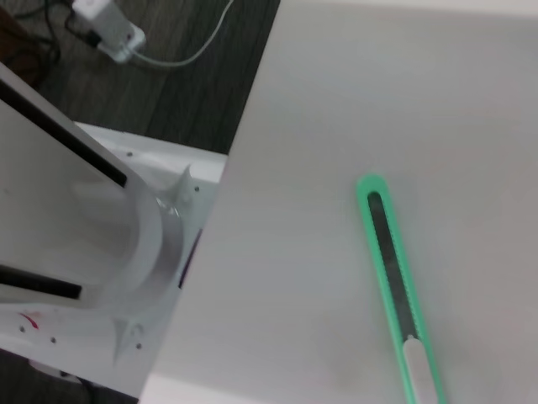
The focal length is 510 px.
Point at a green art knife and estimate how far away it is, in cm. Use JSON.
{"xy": [419, 372], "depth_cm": 21.0}
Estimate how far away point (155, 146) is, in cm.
77.3
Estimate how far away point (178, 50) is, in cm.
118.6
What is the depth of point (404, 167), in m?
0.254
